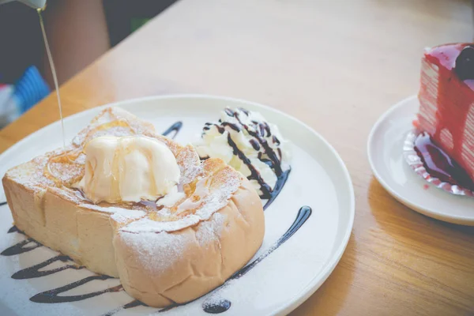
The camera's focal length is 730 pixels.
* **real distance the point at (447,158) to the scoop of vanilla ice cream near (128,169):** 20.4 centimeters
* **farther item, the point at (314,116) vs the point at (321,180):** the point at (314,116)
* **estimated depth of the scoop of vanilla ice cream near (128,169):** 40.7 centimeters
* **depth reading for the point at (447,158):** 46.6 centimeters
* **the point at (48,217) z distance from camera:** 41.8 centimeters
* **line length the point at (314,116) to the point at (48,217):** 21.1 centimeters
